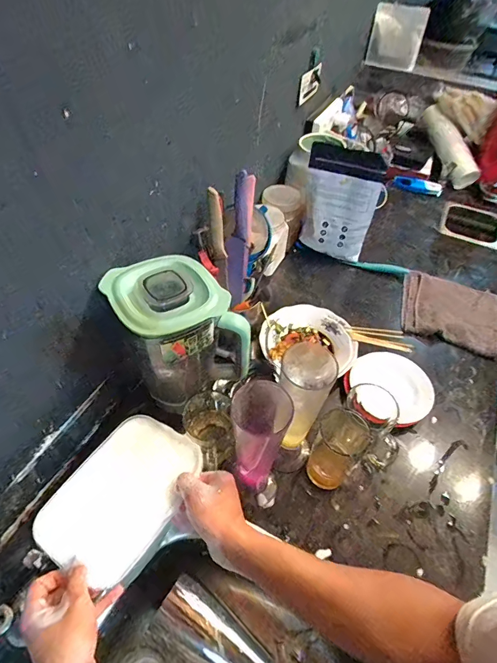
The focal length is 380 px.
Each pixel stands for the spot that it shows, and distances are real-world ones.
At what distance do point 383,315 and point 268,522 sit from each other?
51.4cm

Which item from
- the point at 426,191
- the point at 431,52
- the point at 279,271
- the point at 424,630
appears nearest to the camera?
the point at 424,630

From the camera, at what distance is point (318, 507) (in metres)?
0.570

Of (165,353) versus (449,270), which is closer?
(165,353)

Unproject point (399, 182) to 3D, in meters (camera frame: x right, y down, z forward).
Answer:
(0.456, -0.450, 1.160)

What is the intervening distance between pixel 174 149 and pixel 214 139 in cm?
10.7

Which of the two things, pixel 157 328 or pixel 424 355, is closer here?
pixel 157 328

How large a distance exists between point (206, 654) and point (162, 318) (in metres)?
0.449

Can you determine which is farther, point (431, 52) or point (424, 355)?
point (431, 52)

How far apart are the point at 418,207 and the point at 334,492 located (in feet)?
3.246

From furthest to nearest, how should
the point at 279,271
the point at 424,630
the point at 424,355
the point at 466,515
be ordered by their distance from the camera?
the point at 279,271
the point at 424,355
the point at 466,515
the point at 424,630

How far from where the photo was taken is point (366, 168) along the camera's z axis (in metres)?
0.780

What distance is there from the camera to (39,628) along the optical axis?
1.207ft

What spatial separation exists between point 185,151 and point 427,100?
100.4 centimetres

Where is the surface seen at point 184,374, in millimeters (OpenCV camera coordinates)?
(-104, 70, 622)

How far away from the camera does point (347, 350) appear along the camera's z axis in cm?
74.0

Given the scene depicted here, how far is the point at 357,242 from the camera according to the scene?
89.5 cm

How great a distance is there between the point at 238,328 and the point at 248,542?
25.5 cm

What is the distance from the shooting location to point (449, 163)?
1193 millimetres

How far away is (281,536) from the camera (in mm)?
544

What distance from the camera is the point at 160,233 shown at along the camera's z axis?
585mm

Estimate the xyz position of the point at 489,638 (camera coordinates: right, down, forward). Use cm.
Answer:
(19.2, 24.4, 30.5)

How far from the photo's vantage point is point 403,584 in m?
0.390
